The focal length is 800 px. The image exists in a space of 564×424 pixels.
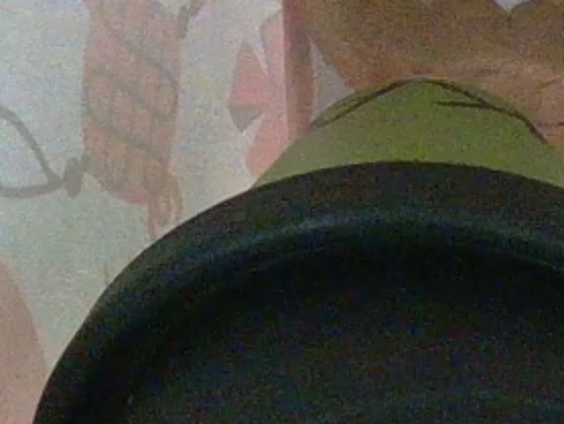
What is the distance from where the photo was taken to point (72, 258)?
12.4 cm

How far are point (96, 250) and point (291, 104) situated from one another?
9.3 cm

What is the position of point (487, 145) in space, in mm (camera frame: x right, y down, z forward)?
(28, -9, 107)

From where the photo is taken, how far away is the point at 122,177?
0.139 m

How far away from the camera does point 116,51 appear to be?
0.134 meters

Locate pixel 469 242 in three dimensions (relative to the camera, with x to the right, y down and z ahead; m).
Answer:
(0.017, 0.003, 0.072)

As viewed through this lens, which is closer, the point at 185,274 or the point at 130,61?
the point at 185,274

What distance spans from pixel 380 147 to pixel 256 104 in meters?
0.094

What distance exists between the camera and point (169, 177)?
0.511ft

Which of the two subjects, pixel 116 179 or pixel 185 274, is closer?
pixel 185 274

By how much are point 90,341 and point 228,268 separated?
1.7 cm

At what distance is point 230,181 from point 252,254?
0.358 feet

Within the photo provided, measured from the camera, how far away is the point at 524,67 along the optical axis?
205mm

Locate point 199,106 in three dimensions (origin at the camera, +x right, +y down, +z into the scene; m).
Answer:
(-0.016, -0.021, 0.166)

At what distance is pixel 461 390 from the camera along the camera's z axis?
61 mm

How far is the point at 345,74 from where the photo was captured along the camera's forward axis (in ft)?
0.704

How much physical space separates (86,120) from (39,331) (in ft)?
0.106

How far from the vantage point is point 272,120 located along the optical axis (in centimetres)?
20.4

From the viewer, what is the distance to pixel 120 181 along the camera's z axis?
0.453 ft
